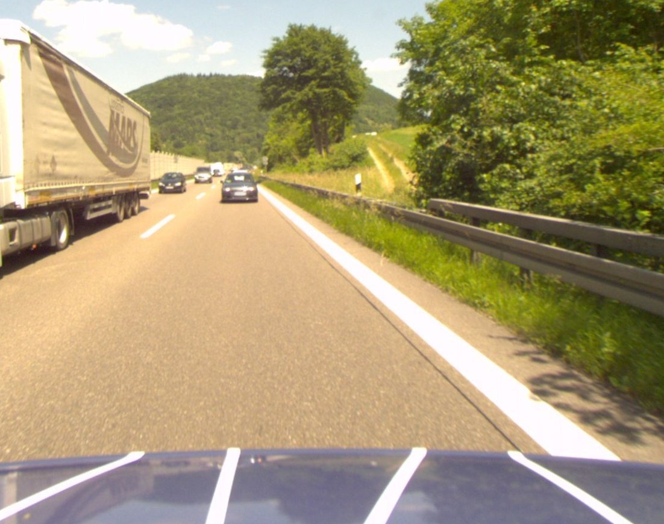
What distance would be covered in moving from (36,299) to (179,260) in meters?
3.17

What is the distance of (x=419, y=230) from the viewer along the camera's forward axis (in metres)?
9.62

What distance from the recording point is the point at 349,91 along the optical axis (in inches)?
2153

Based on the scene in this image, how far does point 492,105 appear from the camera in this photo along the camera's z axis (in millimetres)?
10080

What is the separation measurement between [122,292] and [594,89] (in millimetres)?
6813

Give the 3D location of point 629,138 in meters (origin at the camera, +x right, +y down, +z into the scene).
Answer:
(3.42, -1.51, 7.10)

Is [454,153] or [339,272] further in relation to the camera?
[454,153]

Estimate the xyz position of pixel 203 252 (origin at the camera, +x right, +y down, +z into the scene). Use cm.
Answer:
(-267, -19, 1092)

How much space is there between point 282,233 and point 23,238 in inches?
264

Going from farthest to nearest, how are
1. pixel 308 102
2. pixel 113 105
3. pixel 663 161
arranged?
1. pixel 308 102
2. pixel 113 105
3. pixel 663 161

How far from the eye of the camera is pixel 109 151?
1384cm

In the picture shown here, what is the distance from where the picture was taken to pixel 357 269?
30.1 ft

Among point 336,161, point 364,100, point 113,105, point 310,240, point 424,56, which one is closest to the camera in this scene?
point 310,240

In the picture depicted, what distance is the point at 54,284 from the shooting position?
789 cm

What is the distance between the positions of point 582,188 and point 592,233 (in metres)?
0.54

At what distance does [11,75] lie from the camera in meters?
7.70

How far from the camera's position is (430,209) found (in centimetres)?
957

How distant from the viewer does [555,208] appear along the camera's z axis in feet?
26.0

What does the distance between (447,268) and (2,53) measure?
7.44 metres

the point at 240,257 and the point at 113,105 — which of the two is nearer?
the point at 240,257

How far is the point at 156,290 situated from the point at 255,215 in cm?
1134

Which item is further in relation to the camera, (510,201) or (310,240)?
(310,240)

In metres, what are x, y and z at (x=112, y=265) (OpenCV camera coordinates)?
(-4.06, 0.09, 9.61)
